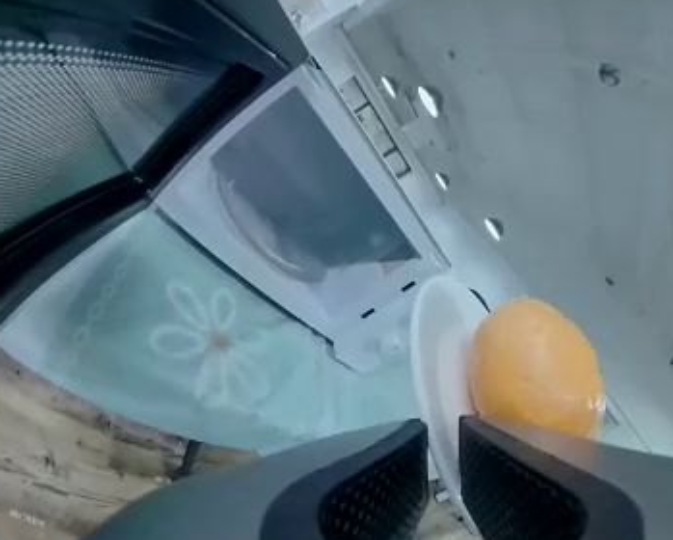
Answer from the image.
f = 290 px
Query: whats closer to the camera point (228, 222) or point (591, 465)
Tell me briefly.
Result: It's point (591, 465).
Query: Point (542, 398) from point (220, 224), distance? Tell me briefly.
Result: Roughly 38.4 cm.
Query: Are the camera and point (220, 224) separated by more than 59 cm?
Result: no
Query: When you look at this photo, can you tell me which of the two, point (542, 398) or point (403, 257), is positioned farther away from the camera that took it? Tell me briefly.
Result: Point (403, 257) is further away.
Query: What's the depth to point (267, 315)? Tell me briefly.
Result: That's 43.1 cm.
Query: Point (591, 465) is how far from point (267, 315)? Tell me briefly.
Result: It comes to 42.0 cm.
